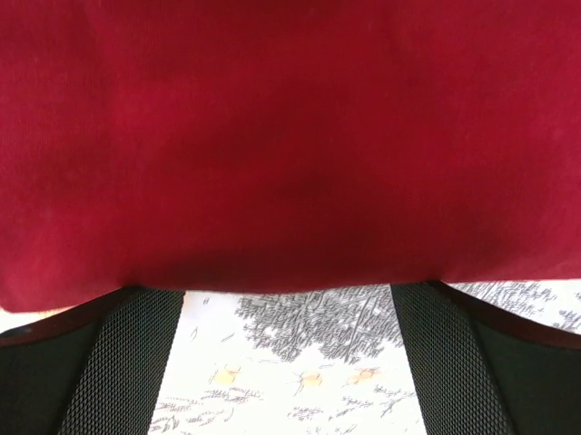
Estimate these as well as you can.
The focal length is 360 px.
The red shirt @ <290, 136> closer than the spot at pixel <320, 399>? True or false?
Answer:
True
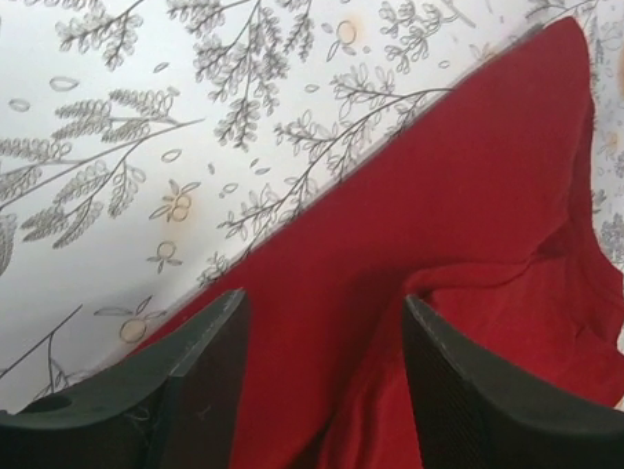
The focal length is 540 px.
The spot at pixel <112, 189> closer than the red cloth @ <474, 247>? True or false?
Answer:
True
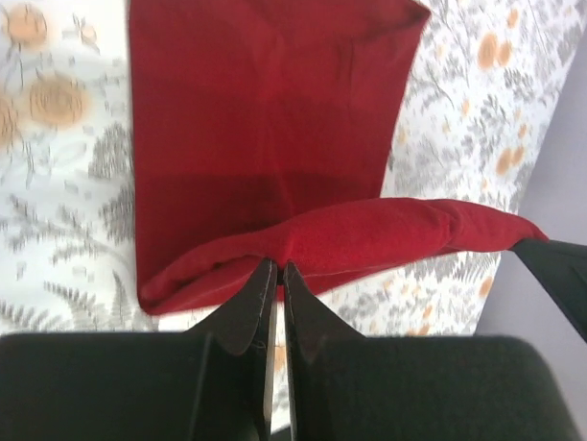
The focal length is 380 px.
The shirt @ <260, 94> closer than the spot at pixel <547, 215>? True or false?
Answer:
True
